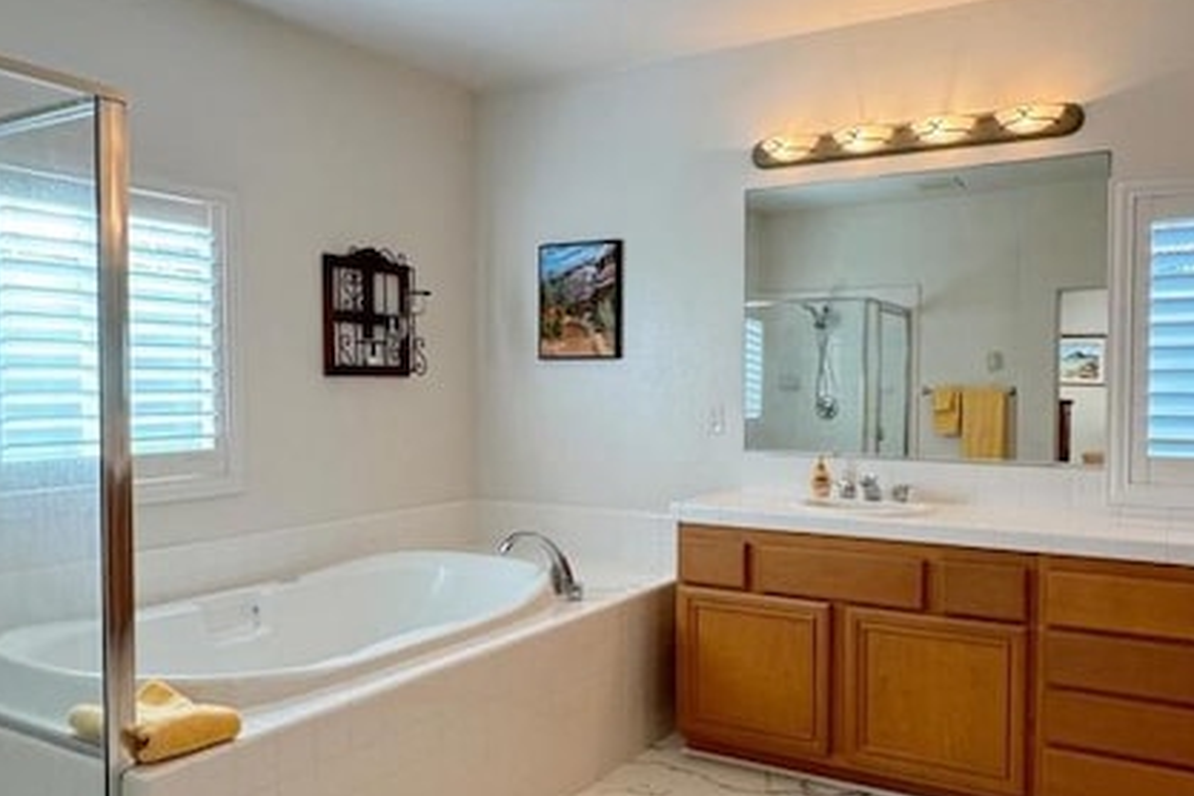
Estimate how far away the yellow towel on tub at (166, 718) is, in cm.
222.5
